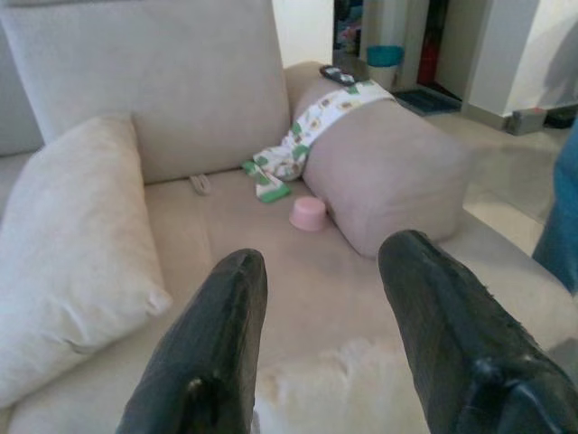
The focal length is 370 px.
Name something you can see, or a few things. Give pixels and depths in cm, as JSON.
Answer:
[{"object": "pillow", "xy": [334, 379], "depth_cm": 36.2}]

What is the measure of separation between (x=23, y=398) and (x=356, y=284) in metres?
0.493

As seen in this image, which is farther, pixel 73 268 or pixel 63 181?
pixel 63 181

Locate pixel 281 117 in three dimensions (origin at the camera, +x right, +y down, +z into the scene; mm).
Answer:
(-22, -259, 945)

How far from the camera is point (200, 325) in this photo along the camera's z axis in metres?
0.064

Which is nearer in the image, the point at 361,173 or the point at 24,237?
the point at 24,237

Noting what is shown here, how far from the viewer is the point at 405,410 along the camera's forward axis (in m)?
0.368

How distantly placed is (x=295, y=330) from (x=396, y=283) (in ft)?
1.576

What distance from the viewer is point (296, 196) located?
2.814 ft

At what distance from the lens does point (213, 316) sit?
0.217ft

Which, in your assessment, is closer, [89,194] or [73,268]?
[73,268]

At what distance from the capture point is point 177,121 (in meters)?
0.882

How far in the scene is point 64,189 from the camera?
0.600 m

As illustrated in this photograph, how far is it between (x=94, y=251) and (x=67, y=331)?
0.331 ft

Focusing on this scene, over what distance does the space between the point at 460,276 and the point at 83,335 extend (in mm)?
495

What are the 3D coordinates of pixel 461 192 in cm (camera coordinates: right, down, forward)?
(30.4, -4.7, 65.0)

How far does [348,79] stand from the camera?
929mm

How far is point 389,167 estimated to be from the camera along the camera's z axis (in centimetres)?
65.0
